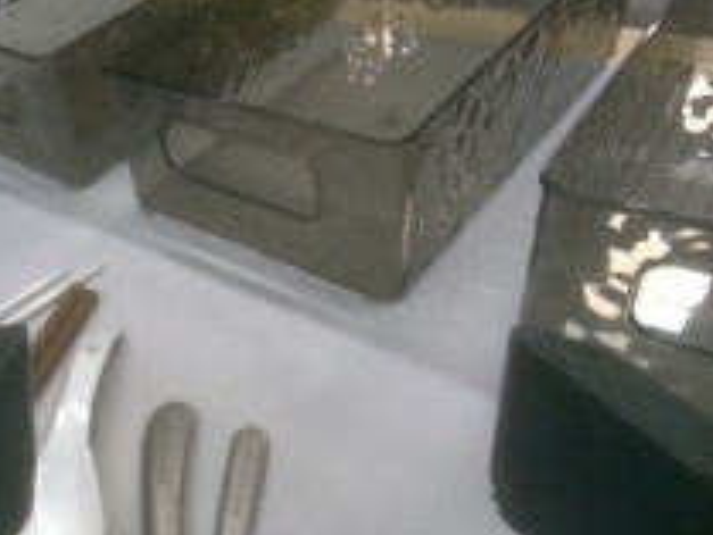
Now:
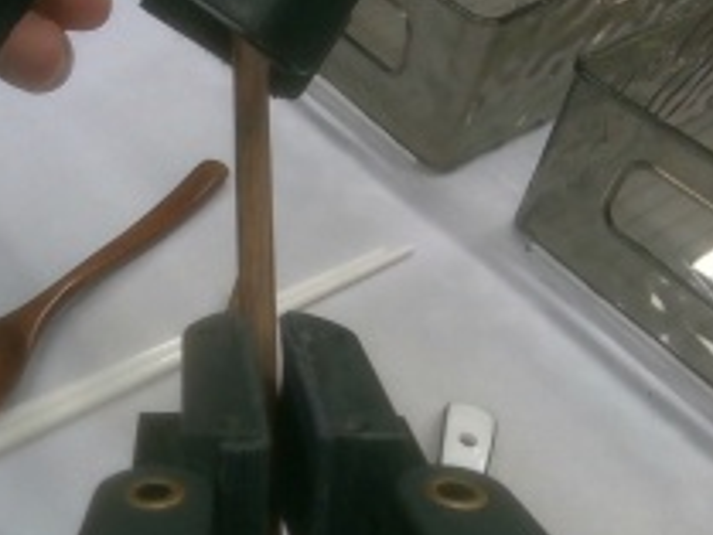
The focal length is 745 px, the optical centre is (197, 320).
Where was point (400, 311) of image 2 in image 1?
[53, 287]
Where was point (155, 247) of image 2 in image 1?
out of view
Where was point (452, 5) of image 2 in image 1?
[19, 55]
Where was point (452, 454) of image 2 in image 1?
[81, 362]
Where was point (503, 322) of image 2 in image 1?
[133, 270]
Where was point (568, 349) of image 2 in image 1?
[182, 273]
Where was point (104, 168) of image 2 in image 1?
out of view
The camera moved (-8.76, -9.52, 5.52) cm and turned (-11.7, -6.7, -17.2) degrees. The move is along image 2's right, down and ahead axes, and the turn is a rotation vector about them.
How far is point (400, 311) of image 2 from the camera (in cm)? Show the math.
In image 1: (53, 287)
Lens distortion: small
Corrected for the turn = (53, 287) rotated by (11.7, 6.7, 17.2) degrees = (177, 105)
Disparity in x = 177 - 400 = -223 px
Pixels from centre = 177 - 197 = -20 px
Depth = (focal length * move right - pixels from centre * move ahead) / disparity = (745 * (-8.76) - (-20) * 5.52) / (-223) = (-6526.2 - (-110.4)) / (-223) = -6415.8 / (-223) = 28.8 cm
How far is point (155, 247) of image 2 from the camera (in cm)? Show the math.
In image 1: out of view, so can't triangulate
Depth ~ 30.9 cm
